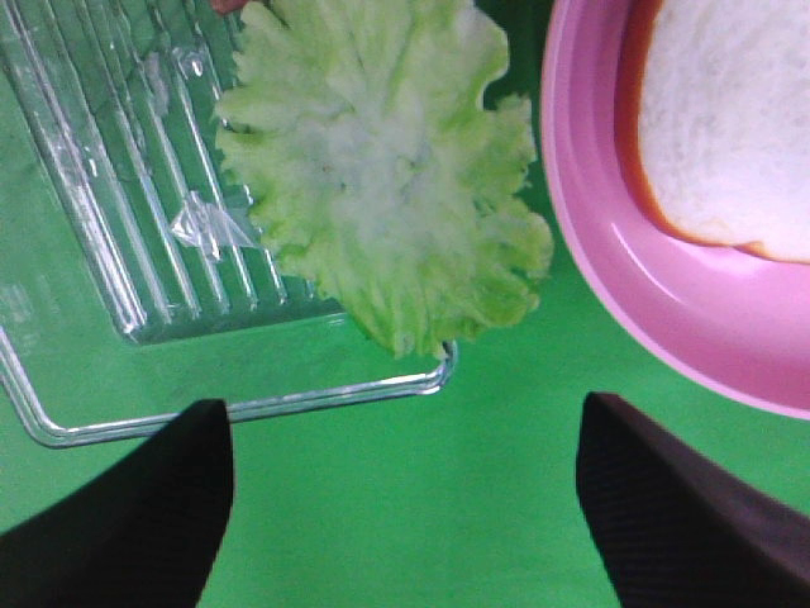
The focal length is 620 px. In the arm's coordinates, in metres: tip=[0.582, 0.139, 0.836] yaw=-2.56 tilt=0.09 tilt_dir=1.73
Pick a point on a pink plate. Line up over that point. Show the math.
Pink plate: at (722, 313)
Spot straight below the gripper: (407, 307)
Gap right in the image ~ 0.102 m
Gap up in the image ~ -0.016 m
Image right, in the arm's axes = (cos(yaw), sin(yaw)) = (cos(-2.56), sin(-2.56)) = (-0.836, -0.549)
Image up, in the arm's axes = (-sin(yaw), cos(yaw)) = (0.549, -0.836)
Move = gap right * image right + gap up * image up = 0.102 * (-0.836, -0.549) + (-0.016) * (0.549, -0.836) = (-0.094, -0.043) m
New position = tip + move = (0.582, 0.139) + (-0.094, -0.043) = (0.488, 0.096) m
Distance to move = sqrt((-0.094)**2 + (-0.043)**2) = 0.103 m
Lined up to begin with (within 0.02 m)? 0.103 >= 0.02, so no
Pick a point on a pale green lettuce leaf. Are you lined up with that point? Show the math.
Pale green lettuce leaf: at (381, 171)
Spot straight below the gripper: (407, 307)
Gap right in the image ~ -0.007 m
Gap up in the image ~ 0.036 m
Image right, in the arm's axes = (cos(yaw), sin(yaw)) = (cos(-2.56), sin(-2.56)) = (-0.836, -0.549)
Image up, in the arm's axes = (-sin(yaw), cos(yaw)) = (0.549, -0.836)
Move = gap right * image right + gap up * image up = -0.007 * (-0.836, -0.549) + 0.036 * (0.549, -0.836) = (0.026, -0.026) m
New position = tip + move = (0.582, 0.139) + (0.026, -0.026) = (0.608, 0.113) m
Distance to move = sqrt(0.026**2 + (-0.026)**2) = 0.037 m
Lined up (within 0.02 m)? 0.037 >= 0.02, so no
